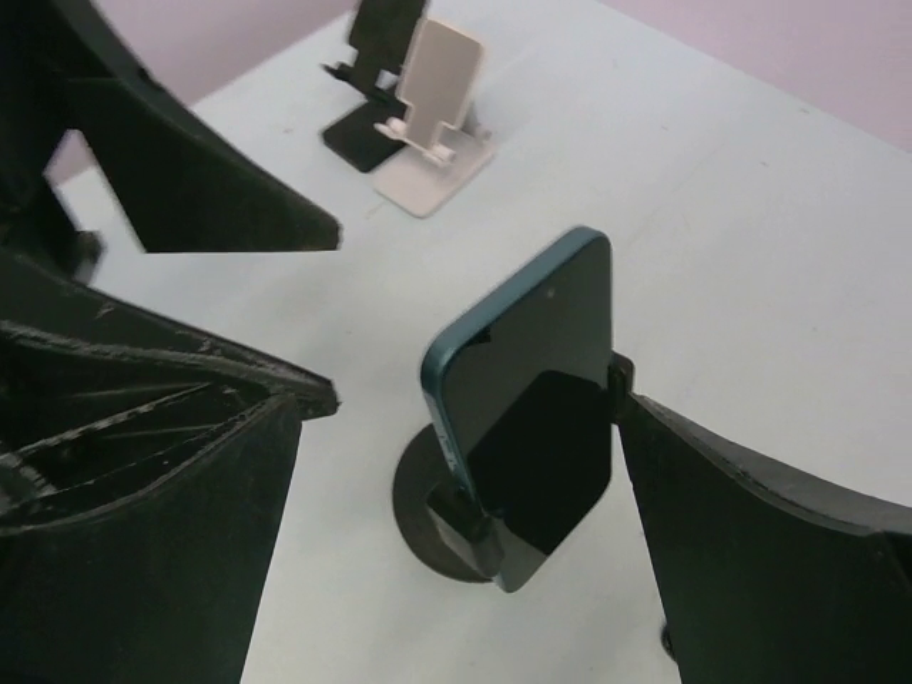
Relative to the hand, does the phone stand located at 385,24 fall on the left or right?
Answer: To line up with the phone stand located at 385,24, the gripper must shift left.
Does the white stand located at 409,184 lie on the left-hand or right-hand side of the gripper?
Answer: From the hand's current position, the white stand located at 409,184 is to the left.
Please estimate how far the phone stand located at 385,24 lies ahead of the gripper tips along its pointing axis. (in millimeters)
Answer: To be level with the phone stand located at 385,24, the gripper must still advance 417 millimeters.
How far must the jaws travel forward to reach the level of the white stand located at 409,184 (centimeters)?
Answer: The fingertips would come level with the white stand located at 409,184 after a forward move of 34.9 centimeters.
